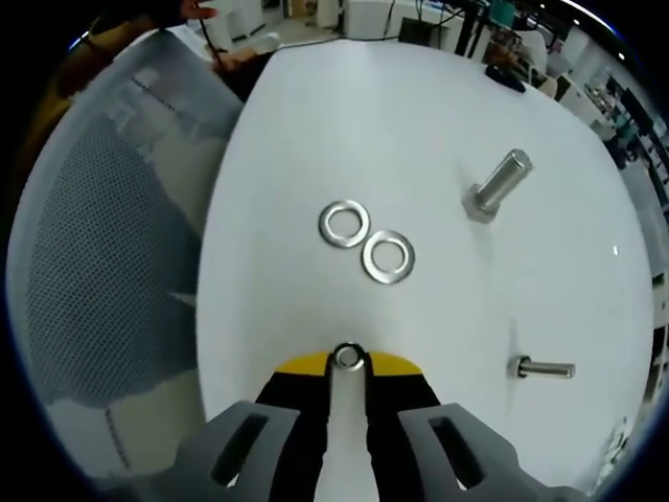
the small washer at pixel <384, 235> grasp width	3.4 cm
